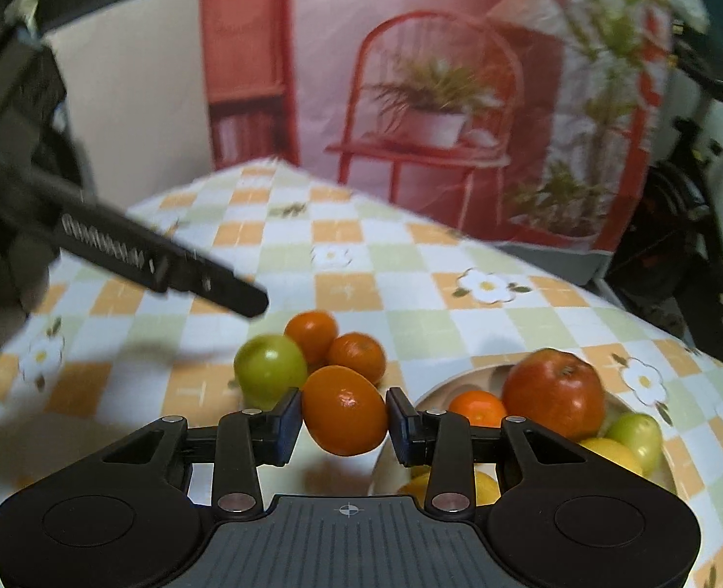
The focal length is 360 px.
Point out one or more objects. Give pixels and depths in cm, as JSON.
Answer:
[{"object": "bowl", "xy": [452, 384], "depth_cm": 21.1}, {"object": "red apple", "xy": [554, 393], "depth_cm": 16.9}]

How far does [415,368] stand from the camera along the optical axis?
0.254 m

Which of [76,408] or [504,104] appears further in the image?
[504,104]

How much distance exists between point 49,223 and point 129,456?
3.37 inches

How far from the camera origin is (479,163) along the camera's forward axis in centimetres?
85.3

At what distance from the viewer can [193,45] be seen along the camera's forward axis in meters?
0.831

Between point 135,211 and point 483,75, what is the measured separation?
77.7 centimetres

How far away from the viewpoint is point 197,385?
0.752 ft

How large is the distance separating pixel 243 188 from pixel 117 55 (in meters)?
0.915

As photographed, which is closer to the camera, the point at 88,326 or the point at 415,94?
the point at 88,326

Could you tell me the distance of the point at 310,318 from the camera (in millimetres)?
243

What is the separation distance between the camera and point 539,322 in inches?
11.88

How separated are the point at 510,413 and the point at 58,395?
32.1cm

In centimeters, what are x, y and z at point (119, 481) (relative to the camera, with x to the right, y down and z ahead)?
(-4.8, 3.7, 5.3)

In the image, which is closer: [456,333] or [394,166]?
[456,333]

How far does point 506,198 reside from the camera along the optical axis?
3.015 feet

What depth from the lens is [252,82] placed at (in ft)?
2.254

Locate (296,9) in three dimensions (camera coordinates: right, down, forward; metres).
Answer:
(-0.129, -0.612, 0.592)
